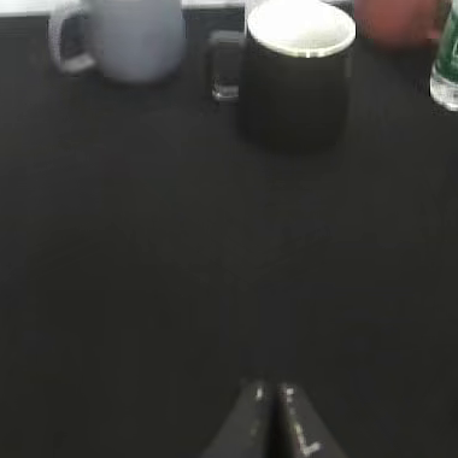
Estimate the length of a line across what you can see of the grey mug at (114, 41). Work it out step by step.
Real size ≈ 11.3 cm
Edge pixels: (50, 41), (185, 41)
Size in the image = 185 − 50 = 135 px
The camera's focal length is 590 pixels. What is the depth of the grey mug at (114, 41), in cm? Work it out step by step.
Distance = focal length × real size / size in the image = 590 × 11.3 / 135 = 49.4 cm
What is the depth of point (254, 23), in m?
0.458
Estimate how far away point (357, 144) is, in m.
0.480
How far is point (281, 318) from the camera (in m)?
0.353
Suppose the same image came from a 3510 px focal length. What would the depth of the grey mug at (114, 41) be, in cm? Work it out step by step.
Distance = focal length × real size / size in the image = 3510 × 11.3 / 135 = 293.8 cm
